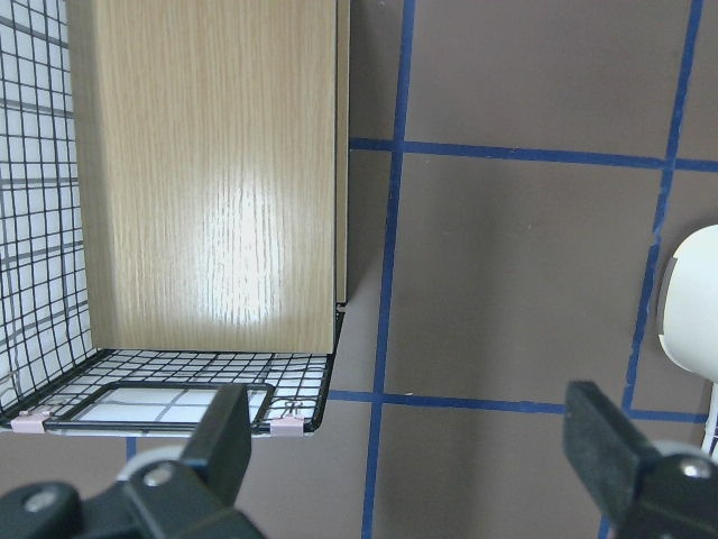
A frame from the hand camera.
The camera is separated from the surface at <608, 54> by 46cm.
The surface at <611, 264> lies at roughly 48cm from the camera.
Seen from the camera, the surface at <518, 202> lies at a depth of 47cm.
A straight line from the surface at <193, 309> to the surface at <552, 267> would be 32cm long.
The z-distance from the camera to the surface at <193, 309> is 41cm.
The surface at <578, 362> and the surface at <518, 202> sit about 16cm from each other.
